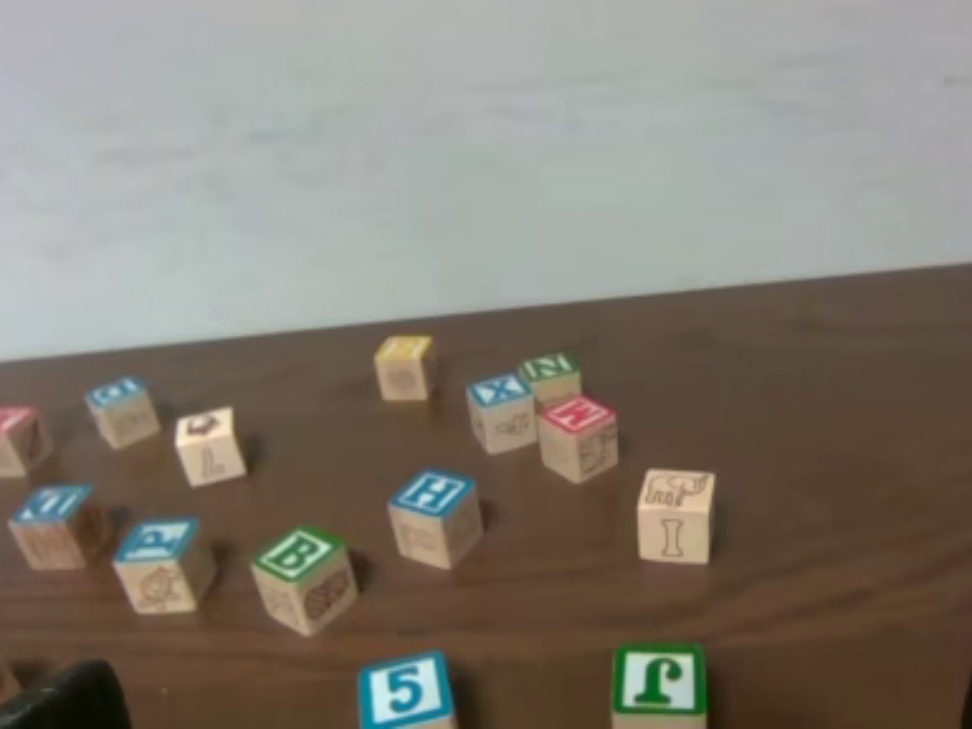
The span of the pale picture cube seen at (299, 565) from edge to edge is 4.0 cm.
